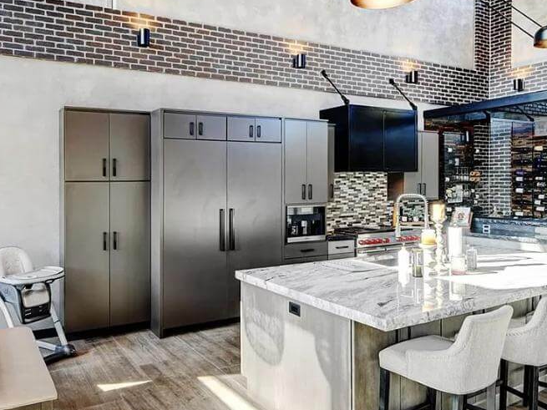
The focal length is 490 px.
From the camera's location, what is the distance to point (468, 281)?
332 centimetres

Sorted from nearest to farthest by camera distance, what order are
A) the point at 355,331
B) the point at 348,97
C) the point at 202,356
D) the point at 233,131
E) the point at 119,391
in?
the point at 355,331 < the point at 119,391 < the point at 202,356 < the point at 233,131 < the point at 348,97

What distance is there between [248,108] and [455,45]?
428cm

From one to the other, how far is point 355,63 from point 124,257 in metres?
4.30

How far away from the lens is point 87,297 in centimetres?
475

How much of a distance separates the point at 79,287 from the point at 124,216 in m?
0.83

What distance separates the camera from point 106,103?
5.01 metres

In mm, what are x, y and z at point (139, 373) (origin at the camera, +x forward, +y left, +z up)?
(3992, 1110, -1380)

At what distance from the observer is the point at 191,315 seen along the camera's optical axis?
509cm

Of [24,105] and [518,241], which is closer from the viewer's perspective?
[24,105]

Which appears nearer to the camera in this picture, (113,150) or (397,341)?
(397,341)

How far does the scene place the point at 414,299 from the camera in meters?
2.82

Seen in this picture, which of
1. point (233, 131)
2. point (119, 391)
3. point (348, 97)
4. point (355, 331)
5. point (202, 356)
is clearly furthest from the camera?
point (348, 97)

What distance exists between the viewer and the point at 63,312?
465 centimetres

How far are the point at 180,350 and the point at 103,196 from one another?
169 centimetres

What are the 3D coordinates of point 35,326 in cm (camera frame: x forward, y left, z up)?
(470, 237, -120)

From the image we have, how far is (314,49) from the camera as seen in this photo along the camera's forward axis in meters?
6.63

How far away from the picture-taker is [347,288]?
9.96 feet

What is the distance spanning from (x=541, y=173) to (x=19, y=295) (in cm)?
685

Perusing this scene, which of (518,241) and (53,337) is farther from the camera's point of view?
(518,241)

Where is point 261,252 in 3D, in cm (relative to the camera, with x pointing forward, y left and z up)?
(557, 15, -53)

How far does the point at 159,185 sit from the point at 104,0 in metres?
2.18

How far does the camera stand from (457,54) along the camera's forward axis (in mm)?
8351
